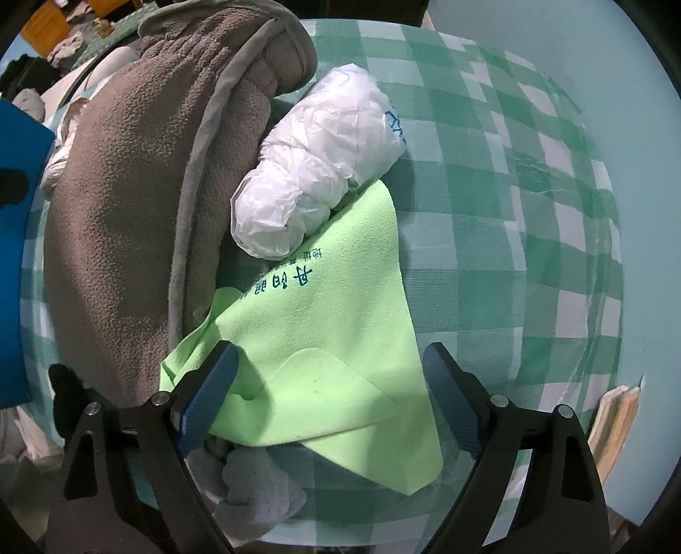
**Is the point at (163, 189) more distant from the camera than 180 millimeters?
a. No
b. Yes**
a

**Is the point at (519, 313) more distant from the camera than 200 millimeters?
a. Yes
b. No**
b

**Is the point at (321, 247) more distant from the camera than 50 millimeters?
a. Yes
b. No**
a

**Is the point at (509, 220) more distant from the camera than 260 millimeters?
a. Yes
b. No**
b

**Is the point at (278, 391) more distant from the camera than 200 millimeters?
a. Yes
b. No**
b

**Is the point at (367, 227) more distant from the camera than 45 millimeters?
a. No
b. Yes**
b

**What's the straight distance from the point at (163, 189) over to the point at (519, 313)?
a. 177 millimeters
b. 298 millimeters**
a

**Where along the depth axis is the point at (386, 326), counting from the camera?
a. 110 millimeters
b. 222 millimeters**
a

